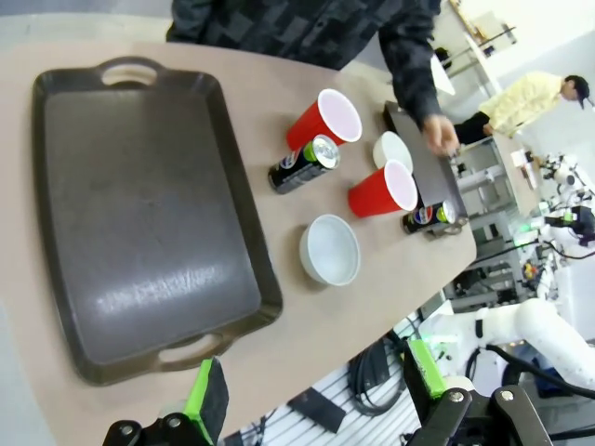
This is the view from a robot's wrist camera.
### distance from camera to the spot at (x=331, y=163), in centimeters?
About 47.1 cm

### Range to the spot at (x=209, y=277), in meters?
About 0.425 m

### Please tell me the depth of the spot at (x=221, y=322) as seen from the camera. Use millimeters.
About 419 mm

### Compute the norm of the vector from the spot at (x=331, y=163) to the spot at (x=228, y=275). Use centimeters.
About 21.1 cm

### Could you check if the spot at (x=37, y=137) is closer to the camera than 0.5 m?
Yes

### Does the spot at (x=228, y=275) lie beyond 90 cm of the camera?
No

